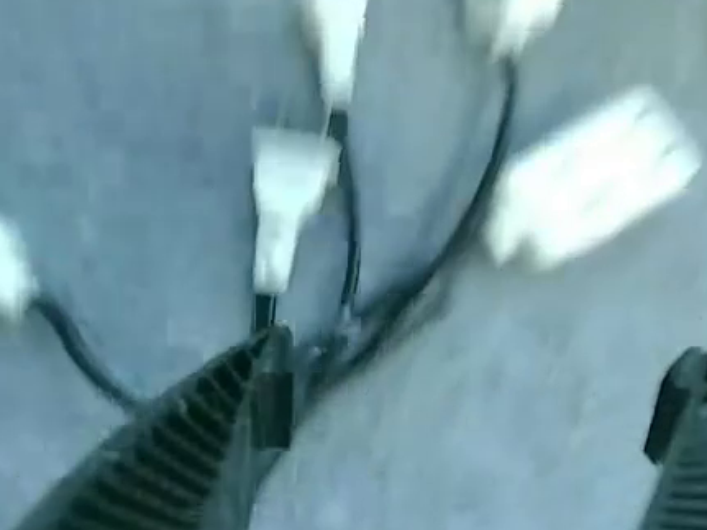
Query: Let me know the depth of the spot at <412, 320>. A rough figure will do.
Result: about 21 centimeters
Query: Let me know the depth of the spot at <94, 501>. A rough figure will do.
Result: about 9 centimeters
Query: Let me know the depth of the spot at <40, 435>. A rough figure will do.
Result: about 20 centimeters
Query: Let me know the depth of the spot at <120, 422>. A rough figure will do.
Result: about 20 centimeters
